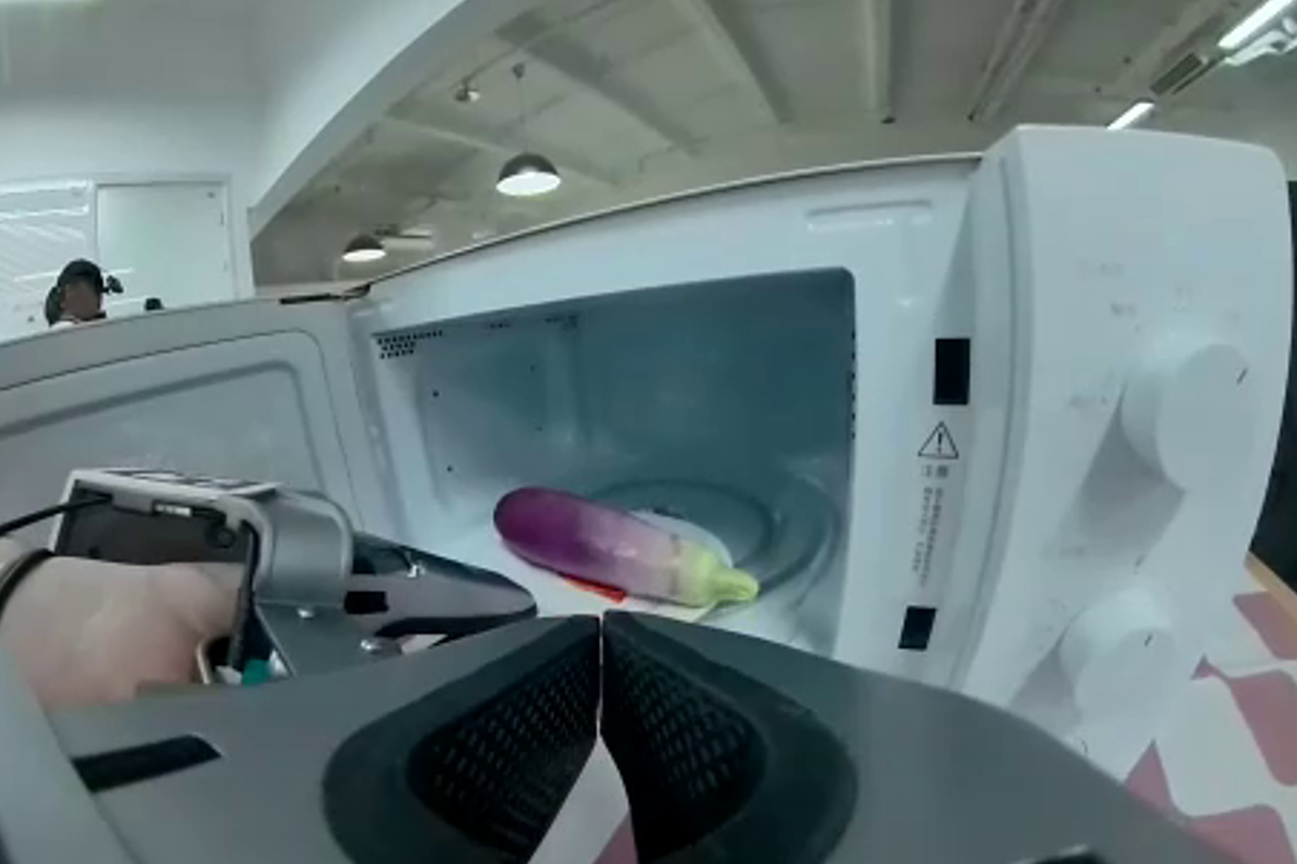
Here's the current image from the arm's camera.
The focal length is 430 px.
Question: Determine the physical width of the purple eggplant.
(1) 5.7 cm (2) 3.9 cm
Answer: 2

Question: How much distance separates the camera from the purple eggplant?
(1) 12.6 cm (2) 23.0 cm
Answer: 2

